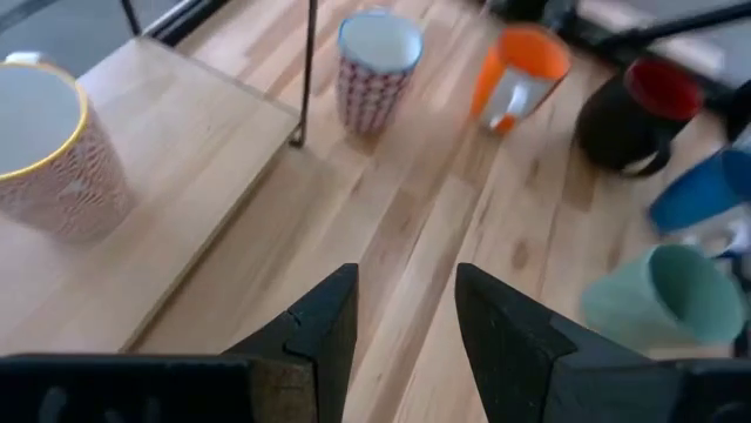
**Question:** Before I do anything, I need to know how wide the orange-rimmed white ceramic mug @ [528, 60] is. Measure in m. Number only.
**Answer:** 0.078

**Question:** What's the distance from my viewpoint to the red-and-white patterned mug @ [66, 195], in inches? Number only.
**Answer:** 9.2

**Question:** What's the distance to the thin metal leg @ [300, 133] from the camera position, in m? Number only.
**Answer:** 0.406

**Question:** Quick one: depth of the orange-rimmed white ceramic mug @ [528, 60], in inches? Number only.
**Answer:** 17.4

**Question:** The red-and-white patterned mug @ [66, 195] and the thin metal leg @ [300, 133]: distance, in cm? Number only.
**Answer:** 21.9

